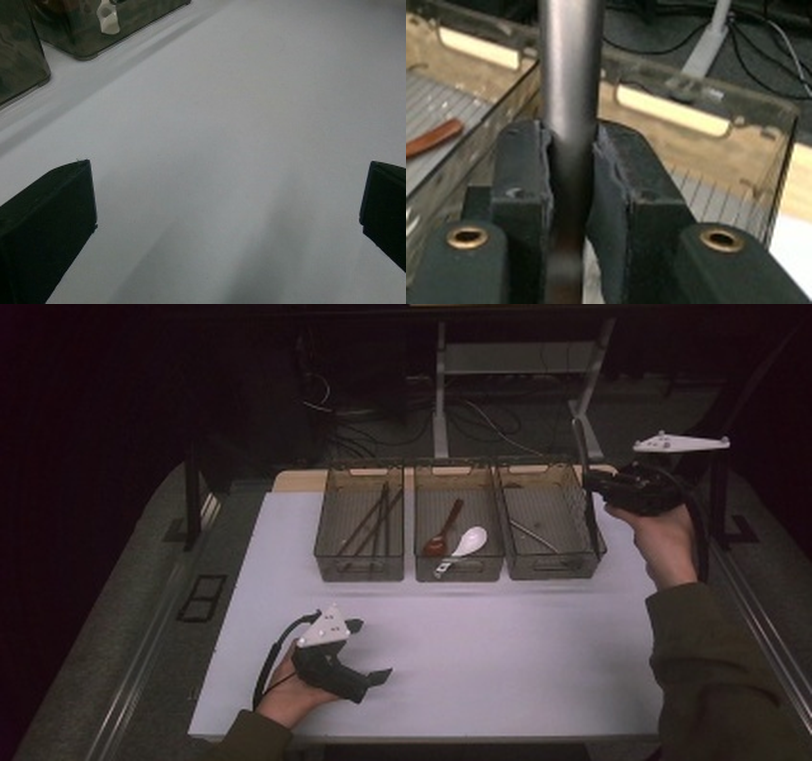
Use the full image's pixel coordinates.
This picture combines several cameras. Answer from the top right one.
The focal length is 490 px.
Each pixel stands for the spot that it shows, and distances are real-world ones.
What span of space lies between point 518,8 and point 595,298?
53.62 inches

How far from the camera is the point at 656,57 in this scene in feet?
5.293

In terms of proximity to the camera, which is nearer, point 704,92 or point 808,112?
point 704,92

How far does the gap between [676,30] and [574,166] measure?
1701mm

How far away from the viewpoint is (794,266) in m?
0.335

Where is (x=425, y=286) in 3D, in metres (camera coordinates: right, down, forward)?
(-0.022, 0.016, 0.057)

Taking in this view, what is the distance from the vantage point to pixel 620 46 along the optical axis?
1643 mm

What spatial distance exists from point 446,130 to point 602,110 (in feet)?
0.408

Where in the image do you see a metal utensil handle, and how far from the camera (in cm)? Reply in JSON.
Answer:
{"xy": [568, 21], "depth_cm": 8.2}

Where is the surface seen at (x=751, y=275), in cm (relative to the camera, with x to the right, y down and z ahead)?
(1.7, 1.5, 6.6)

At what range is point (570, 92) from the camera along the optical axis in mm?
85

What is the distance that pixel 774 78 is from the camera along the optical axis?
1573 millimetres

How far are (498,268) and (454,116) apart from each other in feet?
1.163

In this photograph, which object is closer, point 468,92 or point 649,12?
point 468,92

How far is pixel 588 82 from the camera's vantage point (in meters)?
0.086

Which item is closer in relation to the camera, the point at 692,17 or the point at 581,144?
the point at 581,144

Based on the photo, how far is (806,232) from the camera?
35.4 centimetres

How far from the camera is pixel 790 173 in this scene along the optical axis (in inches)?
16.50
